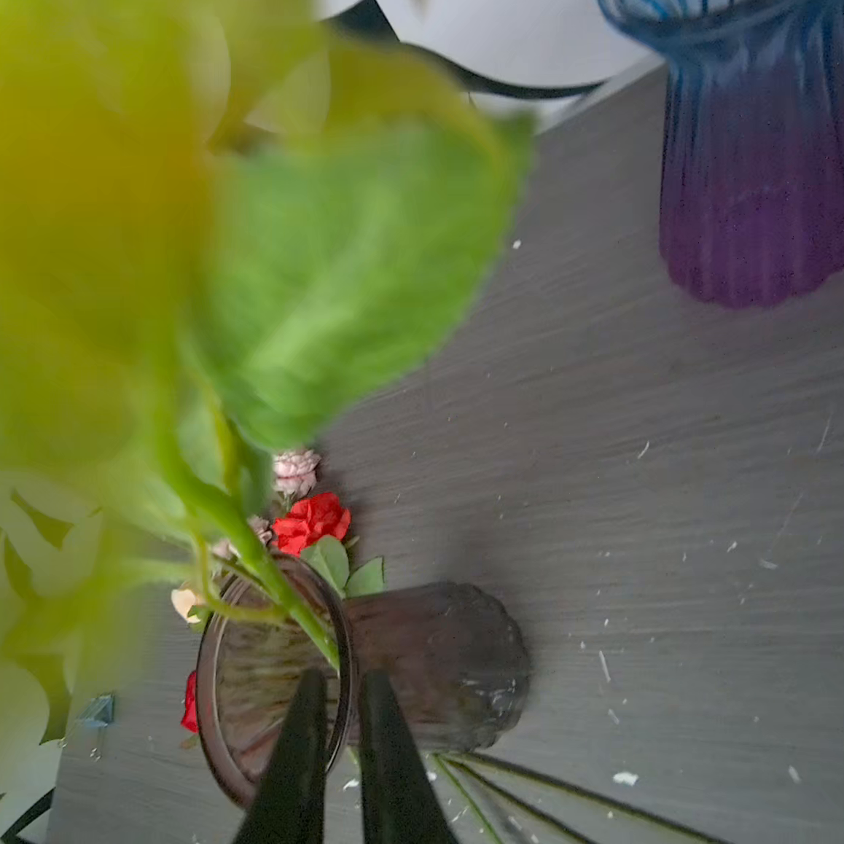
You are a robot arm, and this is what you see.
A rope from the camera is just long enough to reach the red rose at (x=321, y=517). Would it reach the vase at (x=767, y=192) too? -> yes
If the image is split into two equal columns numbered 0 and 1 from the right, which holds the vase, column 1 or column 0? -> column 0
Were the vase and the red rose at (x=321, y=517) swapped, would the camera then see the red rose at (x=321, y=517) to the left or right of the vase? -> right
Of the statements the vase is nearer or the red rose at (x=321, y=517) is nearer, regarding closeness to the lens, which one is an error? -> the red rose is nearer
